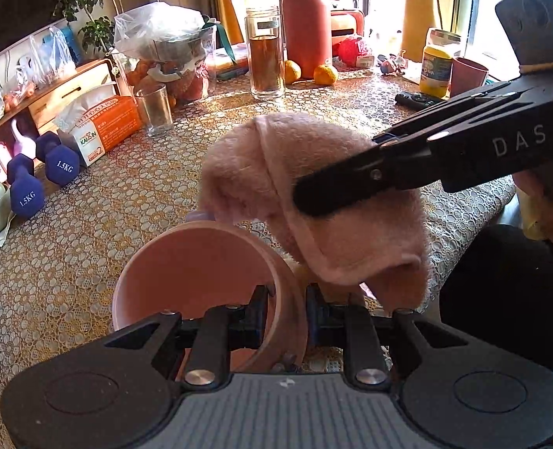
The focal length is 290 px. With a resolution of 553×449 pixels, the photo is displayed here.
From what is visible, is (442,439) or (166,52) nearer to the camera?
(442,439)

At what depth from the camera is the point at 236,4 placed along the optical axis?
120.3cm

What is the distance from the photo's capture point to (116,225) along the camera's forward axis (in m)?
0.30

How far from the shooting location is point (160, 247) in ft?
0.48

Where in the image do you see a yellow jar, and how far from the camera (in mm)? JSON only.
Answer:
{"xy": [438, 65], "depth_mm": 426}

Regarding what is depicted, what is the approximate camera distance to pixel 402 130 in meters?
0.14

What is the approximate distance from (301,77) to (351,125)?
227 millimetres

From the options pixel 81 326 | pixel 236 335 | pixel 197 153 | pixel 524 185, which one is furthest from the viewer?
pixel 197 153

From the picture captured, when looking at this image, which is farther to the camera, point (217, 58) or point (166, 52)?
point (217, 58)

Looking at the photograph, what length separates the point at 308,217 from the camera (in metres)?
0.13

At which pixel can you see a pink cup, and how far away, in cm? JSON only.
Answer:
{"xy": [188, 270], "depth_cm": 16.2}

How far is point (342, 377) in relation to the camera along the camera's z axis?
0.06 meters

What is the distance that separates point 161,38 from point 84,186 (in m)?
0.26

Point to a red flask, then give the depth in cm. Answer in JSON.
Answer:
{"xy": [307, 24], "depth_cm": 48.1}

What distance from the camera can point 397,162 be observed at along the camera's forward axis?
10.3cm

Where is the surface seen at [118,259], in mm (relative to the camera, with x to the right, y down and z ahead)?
(-163, 37, 268)

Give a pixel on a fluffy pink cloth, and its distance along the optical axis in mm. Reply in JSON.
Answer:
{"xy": [347, 241], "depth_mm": 129}

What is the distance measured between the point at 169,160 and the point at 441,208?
0.35 m

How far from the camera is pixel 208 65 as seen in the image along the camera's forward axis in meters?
0.51

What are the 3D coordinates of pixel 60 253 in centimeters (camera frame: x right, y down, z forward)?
(-25.8, 3.5, 27.7)

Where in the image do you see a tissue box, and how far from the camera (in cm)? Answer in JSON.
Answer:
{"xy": [102, 125], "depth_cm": 38.7}

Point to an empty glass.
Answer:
[155,108]

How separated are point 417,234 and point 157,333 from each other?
0.11m
